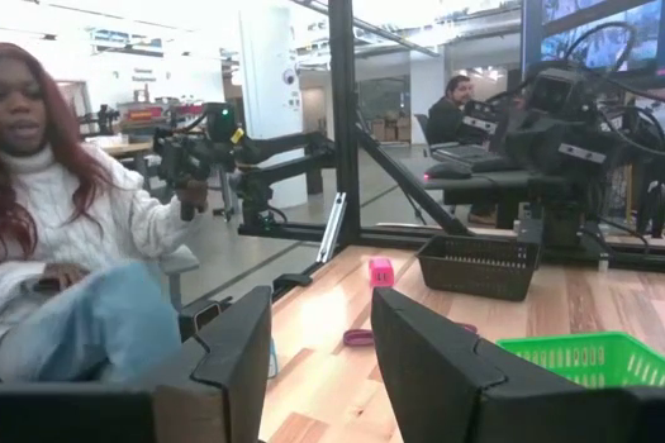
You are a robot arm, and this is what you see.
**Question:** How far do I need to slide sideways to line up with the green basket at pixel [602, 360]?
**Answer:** 10.7 inches right

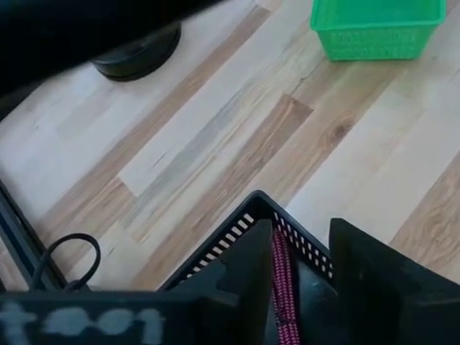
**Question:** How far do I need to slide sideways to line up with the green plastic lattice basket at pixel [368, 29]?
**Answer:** 2.8 inches right

